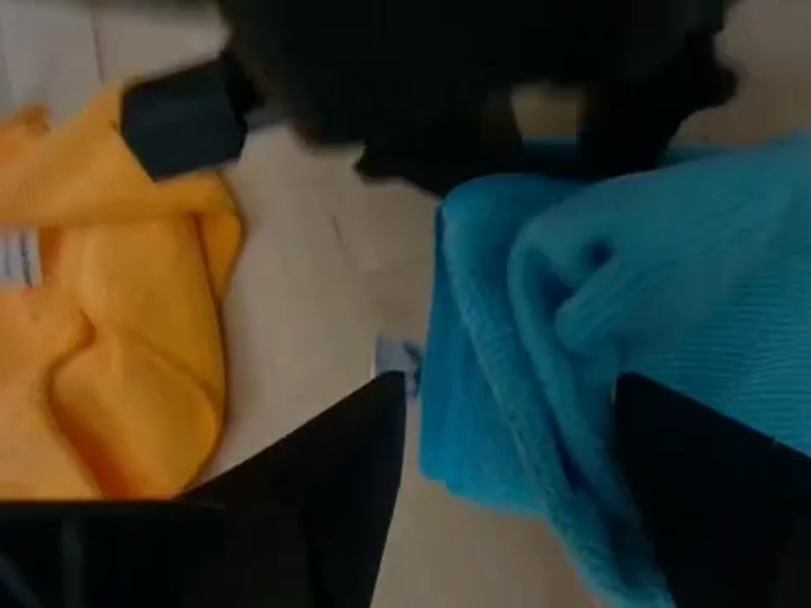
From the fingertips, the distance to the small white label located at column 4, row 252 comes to 19.9 cm.
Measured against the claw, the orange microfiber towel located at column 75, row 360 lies left.
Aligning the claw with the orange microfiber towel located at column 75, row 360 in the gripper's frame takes 14.5 cm to the left and 2.4 cm down.
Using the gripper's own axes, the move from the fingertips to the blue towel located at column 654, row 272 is 2.6 cm to the right, 2.5 cm up and 0.7 cm forward.
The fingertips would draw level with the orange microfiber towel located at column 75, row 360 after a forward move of 6.9 cm.
